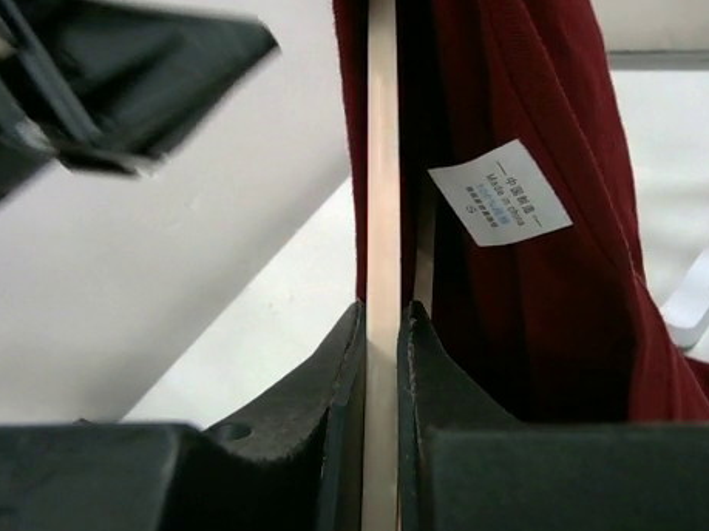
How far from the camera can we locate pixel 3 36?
0.244 meters

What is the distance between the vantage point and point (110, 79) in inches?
9.96

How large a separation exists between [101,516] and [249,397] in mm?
643

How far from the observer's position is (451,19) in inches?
6.05

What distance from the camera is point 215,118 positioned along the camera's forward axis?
777mm

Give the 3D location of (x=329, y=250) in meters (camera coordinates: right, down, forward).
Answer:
(-0.030, -0.019, 0.764)

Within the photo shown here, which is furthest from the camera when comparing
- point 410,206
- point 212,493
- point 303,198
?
point 303,198

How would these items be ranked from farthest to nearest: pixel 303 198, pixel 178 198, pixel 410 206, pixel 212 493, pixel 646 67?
pixel 303 198
pixel 178 198
pixel 646 67
pixel 410 206
pixel 212 493

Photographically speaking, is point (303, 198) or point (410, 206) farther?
point (303, 198)

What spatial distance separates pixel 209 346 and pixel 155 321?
0.099 metres

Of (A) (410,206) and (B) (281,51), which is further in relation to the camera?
(B) (281,51)

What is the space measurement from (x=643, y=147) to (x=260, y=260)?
519 millimetres

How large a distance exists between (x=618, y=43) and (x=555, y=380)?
0.667m

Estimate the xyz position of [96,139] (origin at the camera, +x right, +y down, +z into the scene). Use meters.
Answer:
(-0.102, -0.050, 0.248)

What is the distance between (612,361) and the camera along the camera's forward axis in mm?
192

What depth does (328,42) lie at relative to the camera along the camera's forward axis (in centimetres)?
82.6

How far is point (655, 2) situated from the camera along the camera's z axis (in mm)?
646

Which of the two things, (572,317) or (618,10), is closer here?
(572,317)

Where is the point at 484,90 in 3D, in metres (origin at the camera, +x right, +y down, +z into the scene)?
(0.035, -0.047, 0.159)

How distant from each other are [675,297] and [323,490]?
0.449m

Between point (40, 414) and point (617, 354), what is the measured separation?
759mm

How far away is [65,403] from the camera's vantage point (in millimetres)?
786

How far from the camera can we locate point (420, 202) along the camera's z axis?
0.184 metres
